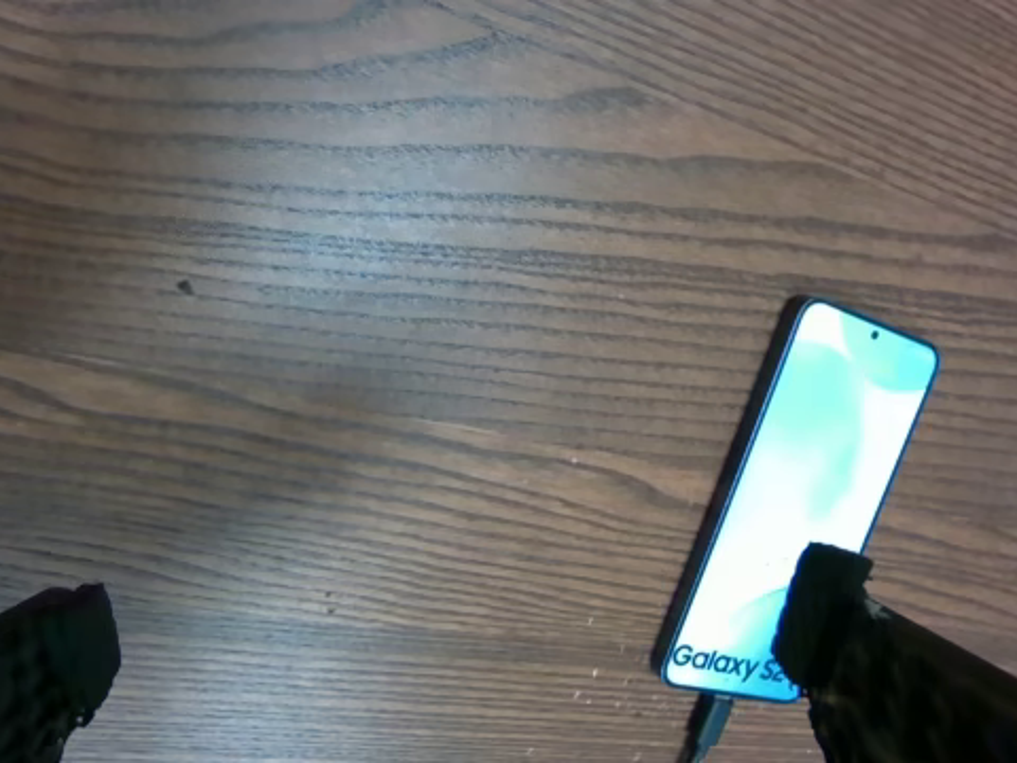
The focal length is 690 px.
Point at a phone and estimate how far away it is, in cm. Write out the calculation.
Location: (844, 380)
Edge pixels: (720, 692), (869, 318)
Size in pixels = √((869 - 720)² + (692 - 318)²) = 403 px
Physical size ≈ 15.5 cm
Depth = focal length × physical size / size in pixels = 690 × 15.5 / 403 = 26.5 cm
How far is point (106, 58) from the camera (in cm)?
17.5
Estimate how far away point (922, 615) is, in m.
0.311
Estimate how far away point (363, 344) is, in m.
0.209
